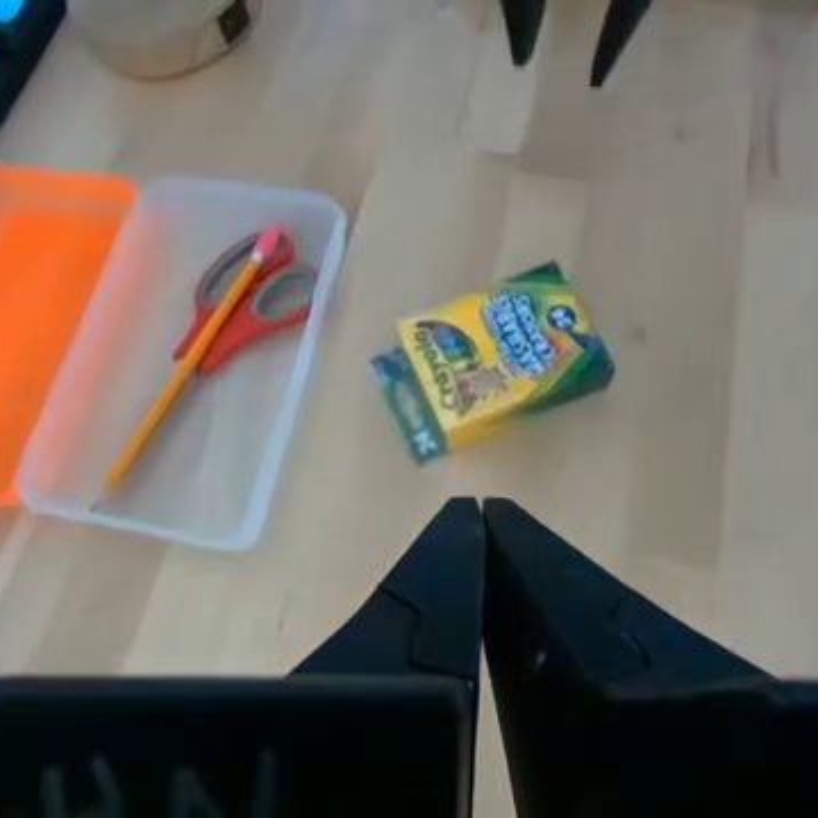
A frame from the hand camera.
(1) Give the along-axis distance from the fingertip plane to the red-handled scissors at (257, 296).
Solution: 34.6 cm
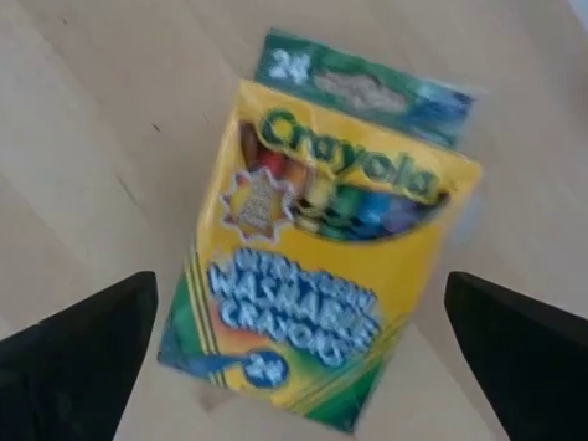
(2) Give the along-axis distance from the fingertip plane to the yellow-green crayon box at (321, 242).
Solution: 1.1 cm
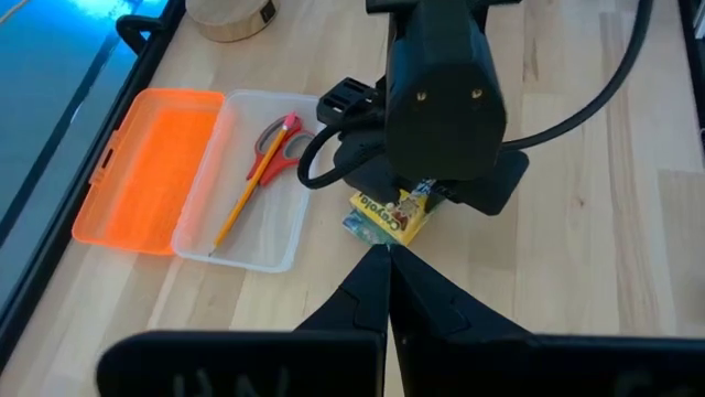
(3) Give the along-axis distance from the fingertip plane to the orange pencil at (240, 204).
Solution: 29.0 cm
